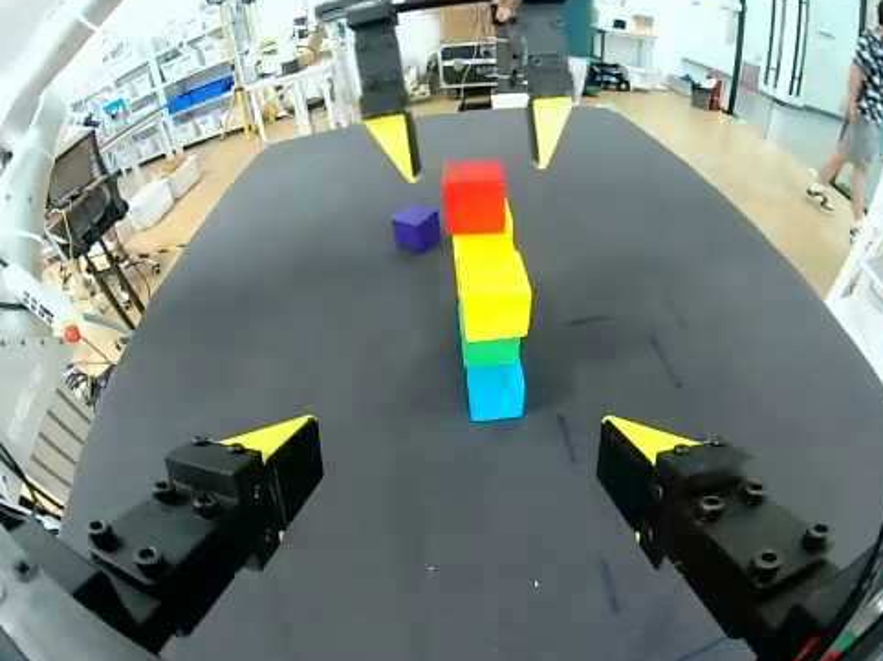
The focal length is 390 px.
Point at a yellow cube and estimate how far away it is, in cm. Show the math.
Position in the image: (491, 281)
Opposite edges: (493, 254), (496, 340)
Size in the image = sqrt((496 - 493)**2 + (340 - 254)**2) = 86 px
Physical size ~ 4.0 cm
Depth = focal length * physical size / size in the image = 390 * 4.0 / 86 = 18.1 cm
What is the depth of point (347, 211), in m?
0.409
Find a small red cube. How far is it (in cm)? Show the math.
Position in the image: (471, 189)
Opposite edges: (444, 198), (504, 198)
Size in the image = 504 - 444 = 60 px
Physical size ~ 3.0 cm
Depth = focal length * physical size / size in the image = 390 * 3.0 / 60 = 19.5 cm
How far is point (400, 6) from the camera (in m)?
0.151
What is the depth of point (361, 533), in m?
0.165
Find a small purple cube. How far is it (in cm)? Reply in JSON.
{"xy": [414, 226], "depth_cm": 32.4}
